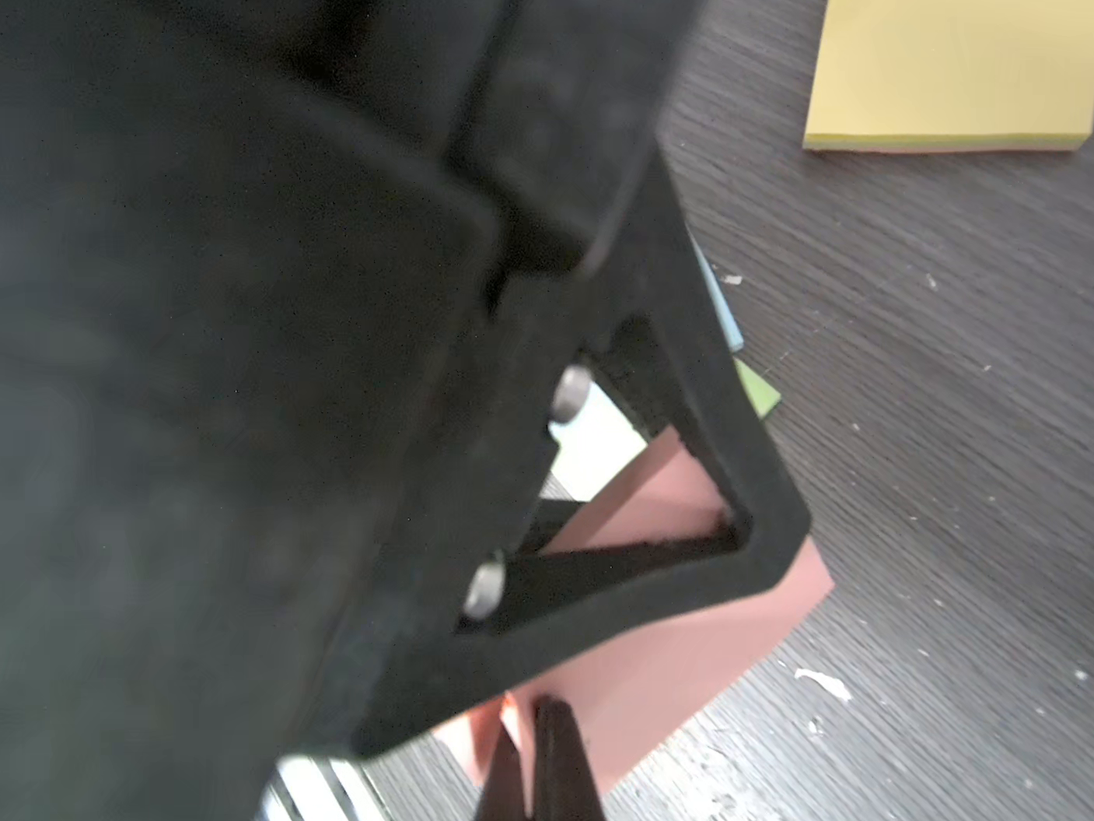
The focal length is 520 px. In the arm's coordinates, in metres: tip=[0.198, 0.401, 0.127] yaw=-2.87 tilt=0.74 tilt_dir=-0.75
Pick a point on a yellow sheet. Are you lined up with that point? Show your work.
Yellow sheet: at (958, 60)
Spot straight below the gripper: (674, 620)
Error right in the image ~ 0.096 m
Error up in the image ~ 0.166 m
Image right, in the arm's axes = (cos(yaw), sin(yaw)) = (cos(-2.87), sin(-2.87)) = (-0.963, -0.268)
Image up, in the arm's axes = (-sin(yaw), cos(yaw)) = (0.268, -0.963)
Move = error right * image right + error up * image up = 0.096 * (-0.963, -0.268) + 0.166 * (0.268, -0.963) = (-0.048, -0.186) m
New position = tip + move = (0.198, 0.401) + (-0.048, -0.186) = (0.150, 0.215) m
Distance to move = sqrt((-0.048)**2 + (-0.186)**2) = 0.192 m
Lined up (within 0.02 m)? 0.192 >= 0.02, so no
